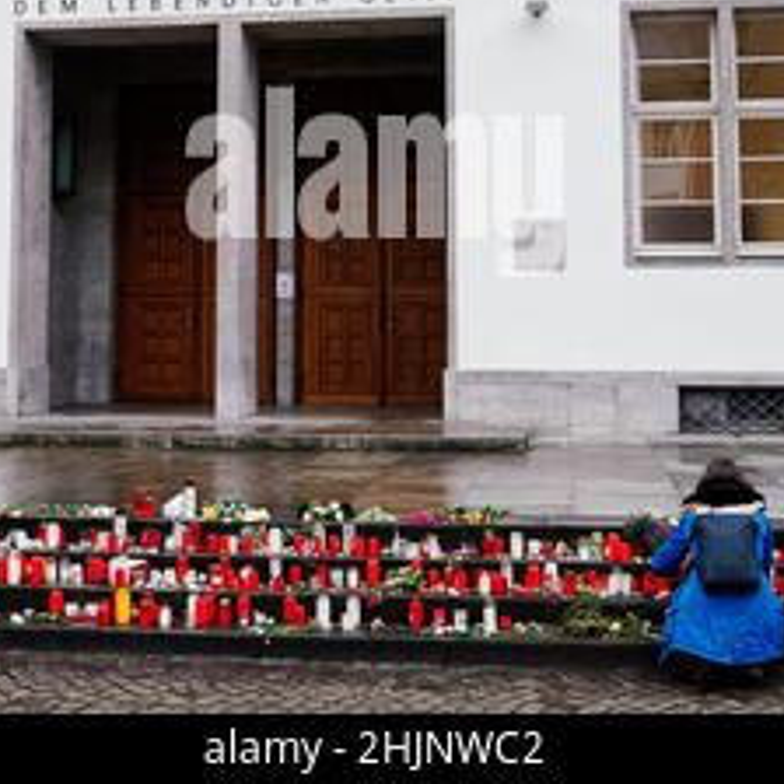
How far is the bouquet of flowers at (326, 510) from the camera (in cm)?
821.9
